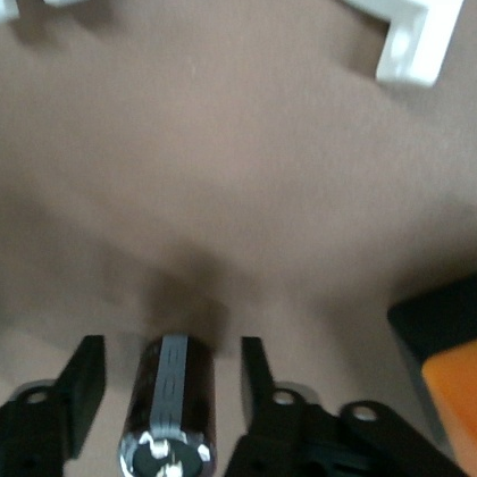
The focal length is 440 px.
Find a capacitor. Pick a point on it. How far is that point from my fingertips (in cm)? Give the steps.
Where the fingertips would meet: at (171, 375), depth ≈ 16.4 cm
Capacitor: at (169, 410), depth ≈ 12.7 cm
Ahead = object depth − fingertip depth = 12.7 − 16.4 = -3.7 cm
Right of the fingertips ≈ 0.2 cm
Down from the fingertips ≈ -0.4 cm
Total distance = √(ahead² + right² + down²) = √((-3.7)² + 0.2² + (-0.4)²) = 3.7 cm
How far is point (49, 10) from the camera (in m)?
0.132
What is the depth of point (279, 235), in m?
0.154
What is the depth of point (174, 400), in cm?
13.1
